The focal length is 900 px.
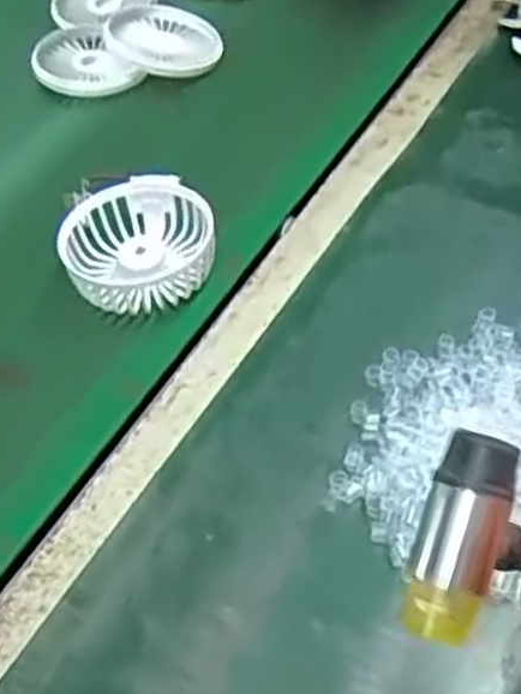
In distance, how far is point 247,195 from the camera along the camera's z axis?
2.428ft

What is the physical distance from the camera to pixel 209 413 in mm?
455

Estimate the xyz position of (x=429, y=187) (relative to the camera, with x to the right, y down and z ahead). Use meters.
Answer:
(0.103, -0.097, 0.555)

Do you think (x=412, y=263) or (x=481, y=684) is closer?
(x=481, y=684)

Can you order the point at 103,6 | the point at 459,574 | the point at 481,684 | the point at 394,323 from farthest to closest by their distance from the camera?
the point at 103,6 → the point at 394,323 → the point at 481,684 → the point at 459,574

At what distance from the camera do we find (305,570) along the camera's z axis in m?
0.390

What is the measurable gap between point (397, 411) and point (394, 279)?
0.102 meters

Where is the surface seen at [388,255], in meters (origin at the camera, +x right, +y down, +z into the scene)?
(0.074, -0.053, 0.523)

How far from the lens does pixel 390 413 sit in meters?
0.438

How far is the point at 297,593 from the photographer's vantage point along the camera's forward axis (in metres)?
0.382

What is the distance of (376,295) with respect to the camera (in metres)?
0.503

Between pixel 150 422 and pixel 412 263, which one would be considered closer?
pixel 150 422

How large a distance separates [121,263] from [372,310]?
149 millimetres

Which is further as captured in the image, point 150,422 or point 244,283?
point 244,283

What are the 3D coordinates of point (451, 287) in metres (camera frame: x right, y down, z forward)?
(0.107, -0.033, 0.505)

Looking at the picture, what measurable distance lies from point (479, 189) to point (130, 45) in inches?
11.38

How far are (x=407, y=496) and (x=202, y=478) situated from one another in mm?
98

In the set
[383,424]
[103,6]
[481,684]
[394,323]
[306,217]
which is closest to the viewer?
[481,684]

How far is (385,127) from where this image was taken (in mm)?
610

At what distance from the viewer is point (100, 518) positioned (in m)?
0.422

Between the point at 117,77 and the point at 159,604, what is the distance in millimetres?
425

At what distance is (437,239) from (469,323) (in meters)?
0.070

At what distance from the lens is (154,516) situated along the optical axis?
1.365 ft
